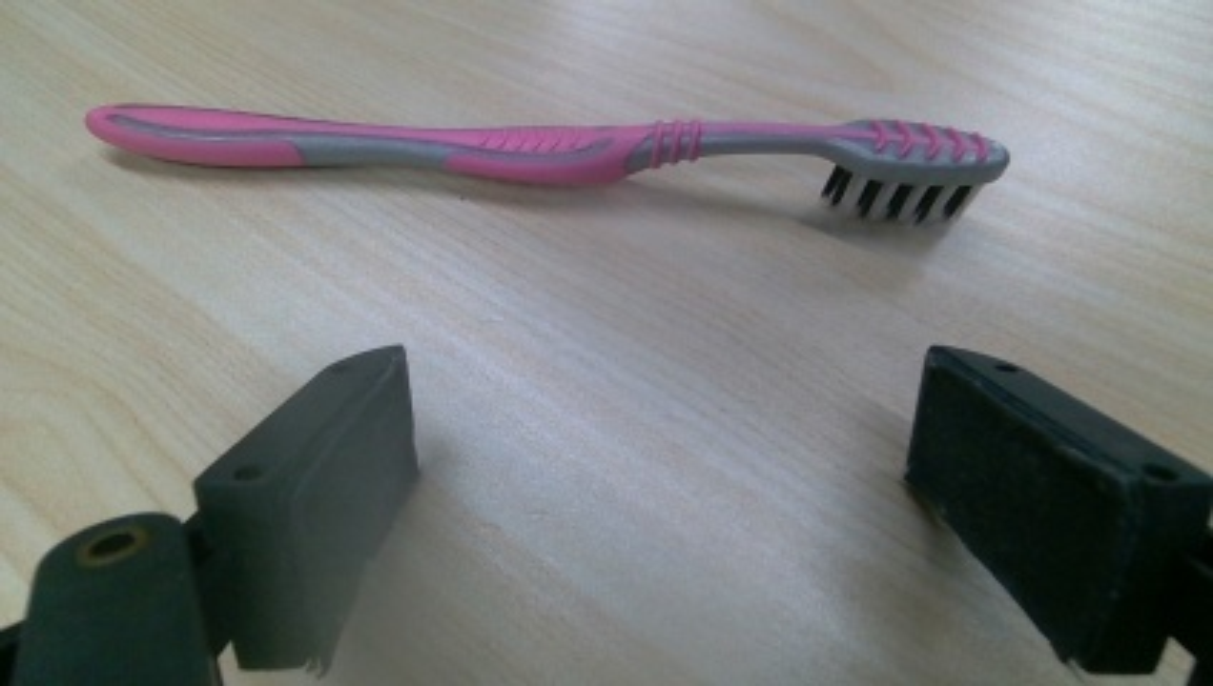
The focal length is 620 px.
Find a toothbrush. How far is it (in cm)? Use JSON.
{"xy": [544, 147], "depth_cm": 12.4}
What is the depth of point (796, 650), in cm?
8.8
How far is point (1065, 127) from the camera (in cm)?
13.9
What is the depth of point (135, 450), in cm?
10.3
